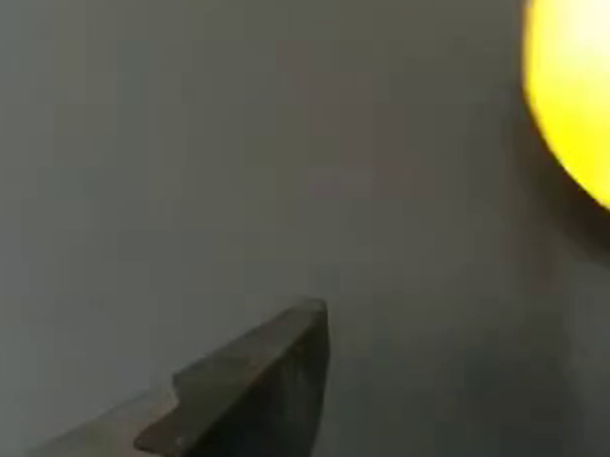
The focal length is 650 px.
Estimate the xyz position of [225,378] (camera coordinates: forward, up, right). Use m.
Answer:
(0.080, -0.018, -0.009)

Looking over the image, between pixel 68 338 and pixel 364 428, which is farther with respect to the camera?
pixel 68 338

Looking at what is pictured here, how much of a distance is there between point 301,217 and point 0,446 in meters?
0.072

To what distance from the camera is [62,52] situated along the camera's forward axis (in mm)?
159

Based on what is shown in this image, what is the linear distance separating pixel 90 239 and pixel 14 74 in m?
0.046

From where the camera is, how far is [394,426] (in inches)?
4.64

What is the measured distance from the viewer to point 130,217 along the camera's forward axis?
0.144 metres

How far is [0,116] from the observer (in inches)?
6.24

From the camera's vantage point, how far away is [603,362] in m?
0.110

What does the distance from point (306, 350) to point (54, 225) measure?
0.076m

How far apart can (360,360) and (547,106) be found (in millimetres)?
60

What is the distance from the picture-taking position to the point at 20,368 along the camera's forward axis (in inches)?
5.56

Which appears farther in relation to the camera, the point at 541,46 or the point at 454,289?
the point at 454,289

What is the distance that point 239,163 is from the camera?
5.51 inches

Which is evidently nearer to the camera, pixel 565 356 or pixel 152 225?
pixel 565 356

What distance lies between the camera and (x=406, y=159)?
13.0 cm

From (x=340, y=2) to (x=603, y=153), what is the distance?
80 millimetres

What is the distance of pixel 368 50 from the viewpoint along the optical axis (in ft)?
0.455

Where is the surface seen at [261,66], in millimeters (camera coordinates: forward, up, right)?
(144, 35, -9)

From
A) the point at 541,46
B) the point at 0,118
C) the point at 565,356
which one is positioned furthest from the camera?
the point at 0,118

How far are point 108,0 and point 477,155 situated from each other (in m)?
0.094

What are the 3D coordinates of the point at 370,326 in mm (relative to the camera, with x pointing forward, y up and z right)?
(124, -19, 13)

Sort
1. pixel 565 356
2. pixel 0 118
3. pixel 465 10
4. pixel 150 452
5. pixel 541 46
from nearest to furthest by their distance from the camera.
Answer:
1. pixel 150 452
2. pixel 541 46
3. pixel 565 356
4. pixel 465 10
5. pixel 0 118
